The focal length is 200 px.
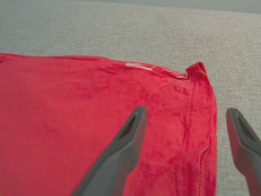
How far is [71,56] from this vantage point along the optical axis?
226 mm

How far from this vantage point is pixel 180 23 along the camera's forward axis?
255 millimetres

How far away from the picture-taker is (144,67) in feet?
0.671

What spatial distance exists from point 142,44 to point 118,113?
0.320 ft

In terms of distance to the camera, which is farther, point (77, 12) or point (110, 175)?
point (77, 12)

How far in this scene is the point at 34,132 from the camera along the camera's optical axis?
180 millimetres

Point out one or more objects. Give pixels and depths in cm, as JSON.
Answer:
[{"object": "hem", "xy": [210, 144], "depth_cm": 14.7}]

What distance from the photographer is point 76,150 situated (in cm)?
16.5

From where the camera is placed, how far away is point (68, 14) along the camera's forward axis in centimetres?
30.1

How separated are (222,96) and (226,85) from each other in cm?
1.5

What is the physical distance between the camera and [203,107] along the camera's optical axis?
0.167 metres

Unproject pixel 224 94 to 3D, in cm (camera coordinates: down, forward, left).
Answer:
(-0.3, 17.5, -8.7)

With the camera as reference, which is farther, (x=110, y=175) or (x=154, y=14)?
(x=154, y=14)

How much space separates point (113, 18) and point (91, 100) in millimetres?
138

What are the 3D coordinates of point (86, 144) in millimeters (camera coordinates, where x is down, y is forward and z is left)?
(36, 167, 33)

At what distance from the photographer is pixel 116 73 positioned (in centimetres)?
20.6

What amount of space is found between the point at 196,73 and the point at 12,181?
0.171m
